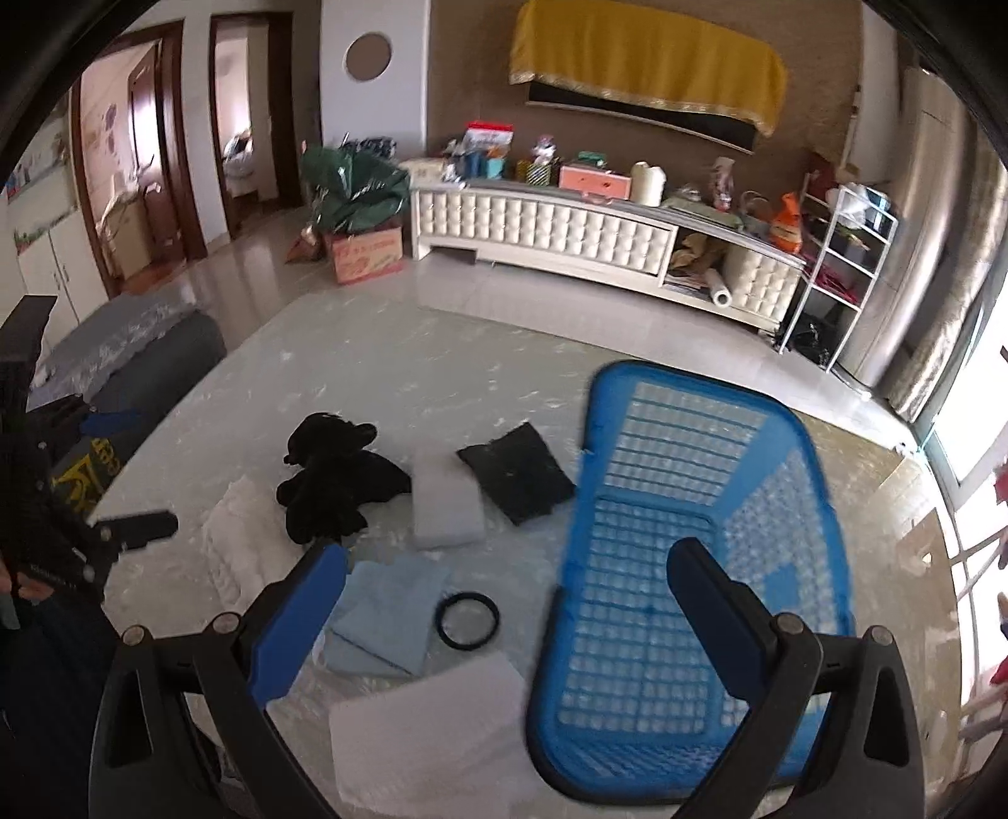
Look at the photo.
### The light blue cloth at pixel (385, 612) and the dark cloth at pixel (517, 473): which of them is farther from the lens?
The dark cloth.

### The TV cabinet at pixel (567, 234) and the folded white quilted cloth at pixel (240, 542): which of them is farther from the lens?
The TV cabinet.

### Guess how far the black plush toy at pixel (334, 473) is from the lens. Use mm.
Approx. 231 mm.

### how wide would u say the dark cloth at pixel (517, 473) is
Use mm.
Approx. 61 mm.

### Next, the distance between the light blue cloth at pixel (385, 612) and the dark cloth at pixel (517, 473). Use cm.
Approx. 14.0 cm.

